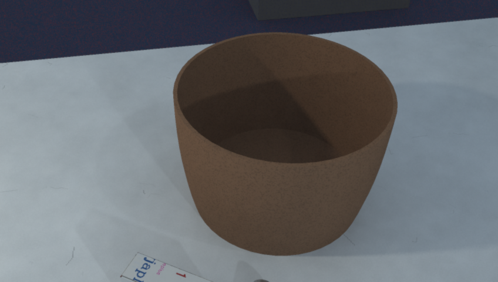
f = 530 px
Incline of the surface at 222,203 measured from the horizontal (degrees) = 85°
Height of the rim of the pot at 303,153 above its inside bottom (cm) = 9.3 cm
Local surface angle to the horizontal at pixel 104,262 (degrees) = 0°
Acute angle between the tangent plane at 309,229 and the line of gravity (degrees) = 7°
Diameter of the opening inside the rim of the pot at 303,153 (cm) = 15.1 cm
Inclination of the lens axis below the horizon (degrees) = 41°
